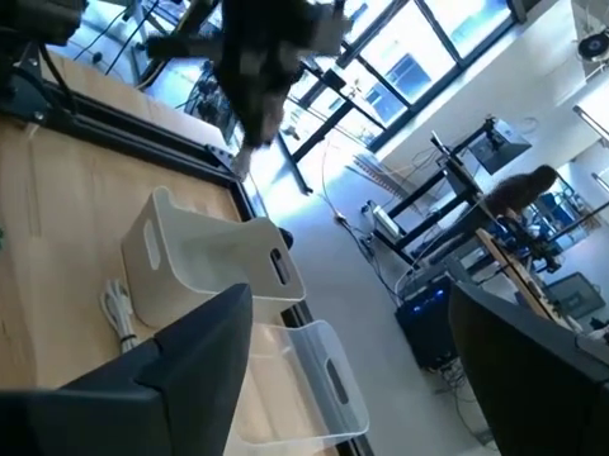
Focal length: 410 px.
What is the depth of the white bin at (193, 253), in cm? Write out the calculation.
Real span ≈ 20.7 cm
Edge pixels: (125, 258), (287, 252)
Span in pixels = √((287 − 125)² + (258 − 252)²) = 162 px
Depth = focal length × real span / span in pixels = 410 × 20.7 / 162 = 52.4 cm
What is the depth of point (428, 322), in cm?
289.4
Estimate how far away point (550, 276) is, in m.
3.691
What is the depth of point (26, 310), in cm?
34.3
